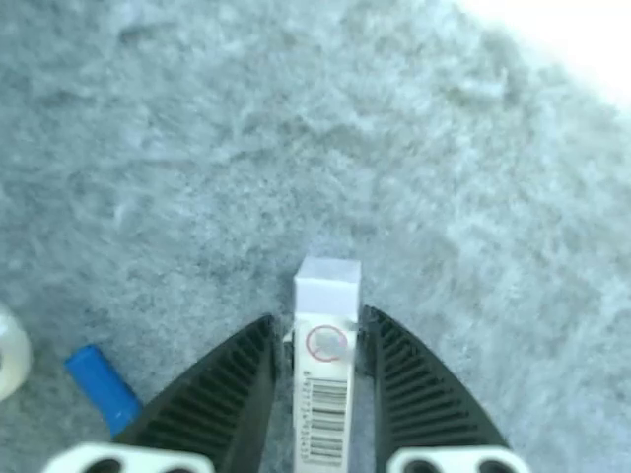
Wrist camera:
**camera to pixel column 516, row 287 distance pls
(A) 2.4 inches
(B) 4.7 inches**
B

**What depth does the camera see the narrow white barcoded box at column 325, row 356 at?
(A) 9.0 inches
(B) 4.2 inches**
B

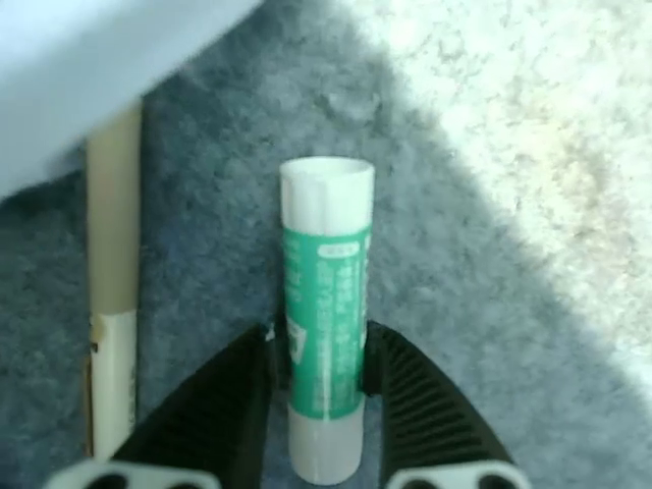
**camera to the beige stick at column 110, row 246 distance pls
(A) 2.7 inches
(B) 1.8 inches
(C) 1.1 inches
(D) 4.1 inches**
D

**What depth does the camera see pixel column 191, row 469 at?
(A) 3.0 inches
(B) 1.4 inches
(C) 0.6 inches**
A

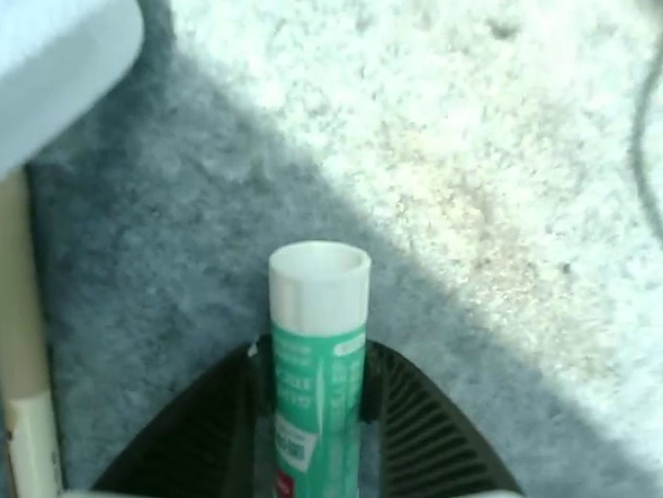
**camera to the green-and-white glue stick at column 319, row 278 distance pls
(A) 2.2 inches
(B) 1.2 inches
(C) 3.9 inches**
C

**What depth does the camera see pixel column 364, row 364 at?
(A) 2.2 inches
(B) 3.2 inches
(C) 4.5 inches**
C

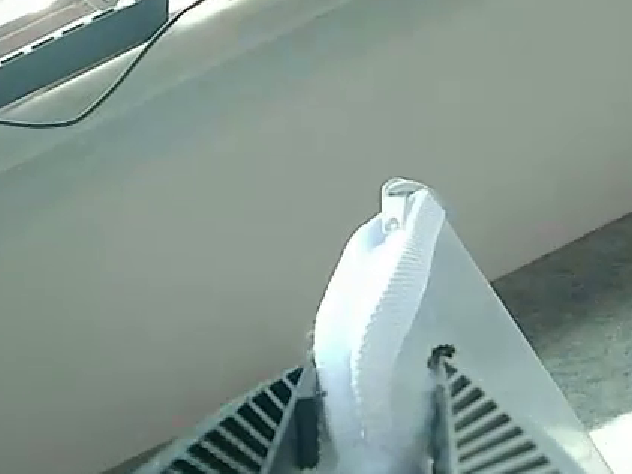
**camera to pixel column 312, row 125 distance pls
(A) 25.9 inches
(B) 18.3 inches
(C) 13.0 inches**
B

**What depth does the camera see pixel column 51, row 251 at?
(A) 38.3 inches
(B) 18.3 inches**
B

